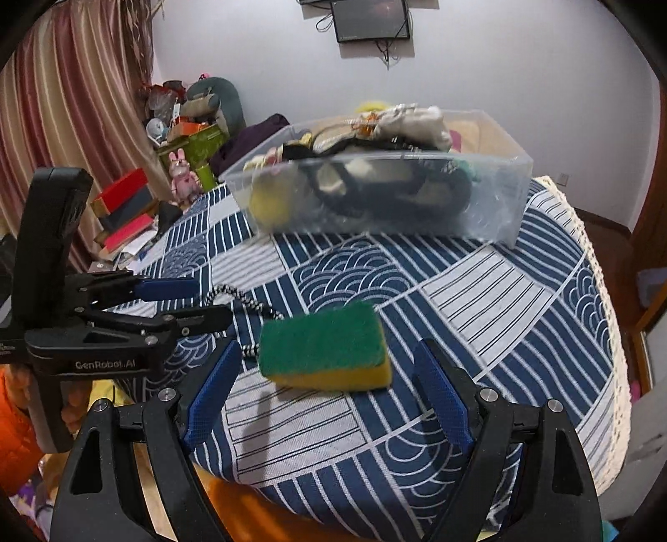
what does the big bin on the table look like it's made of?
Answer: clear plastic
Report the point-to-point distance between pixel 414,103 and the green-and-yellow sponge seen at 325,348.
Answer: 1.508m
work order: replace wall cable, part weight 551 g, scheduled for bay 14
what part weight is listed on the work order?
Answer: the listed part weight is 551 g.
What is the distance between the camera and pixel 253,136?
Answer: 0.674m
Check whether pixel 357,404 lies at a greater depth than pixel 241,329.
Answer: no
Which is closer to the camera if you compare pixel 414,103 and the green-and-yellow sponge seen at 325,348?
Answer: the green-and-yellow sponge seen at 325,348
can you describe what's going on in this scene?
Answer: black gripper jaws with blue pads are reaching over a round table covered in a blue and white patterned cloth, with a green and yellow sponge between them. behind the sponge there's a see-through bin full of mixed items. striped curtains and a pile of colorful stuff, including a pink bunny figure, are off to the left.
